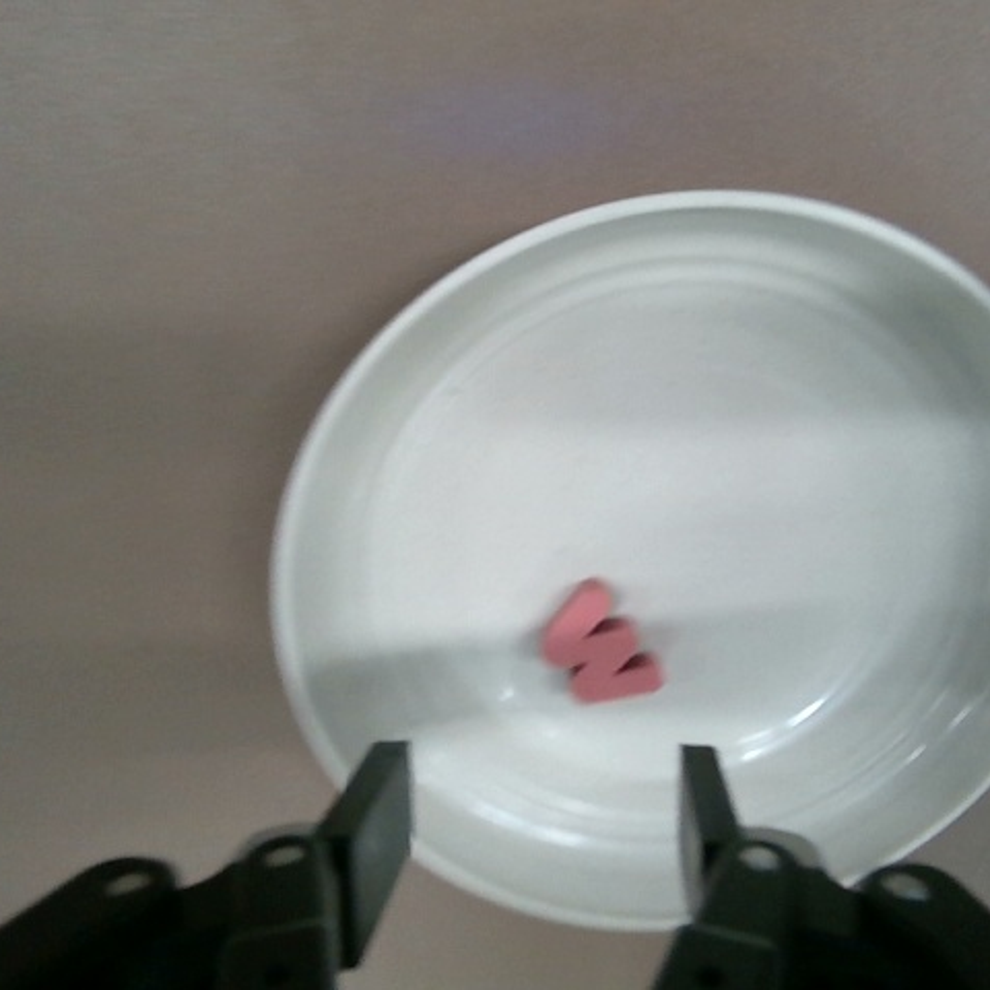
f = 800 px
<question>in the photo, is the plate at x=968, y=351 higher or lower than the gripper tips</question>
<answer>Higher.</answer>
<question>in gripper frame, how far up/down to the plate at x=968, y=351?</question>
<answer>Up by 9.1 centimeters.</answer>
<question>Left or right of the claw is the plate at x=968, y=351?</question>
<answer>Right.</answer>
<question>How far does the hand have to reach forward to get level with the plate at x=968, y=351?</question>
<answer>3.1 centimeters.</answer>
